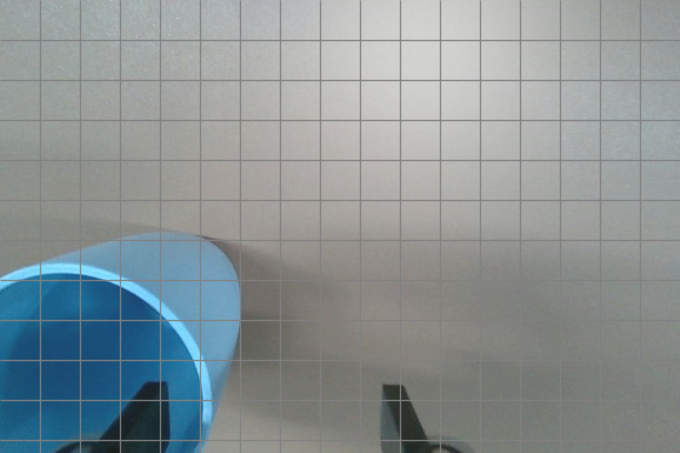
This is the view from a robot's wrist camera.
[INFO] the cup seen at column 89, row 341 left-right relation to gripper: Left.
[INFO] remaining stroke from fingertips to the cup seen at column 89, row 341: 3.2 cm.
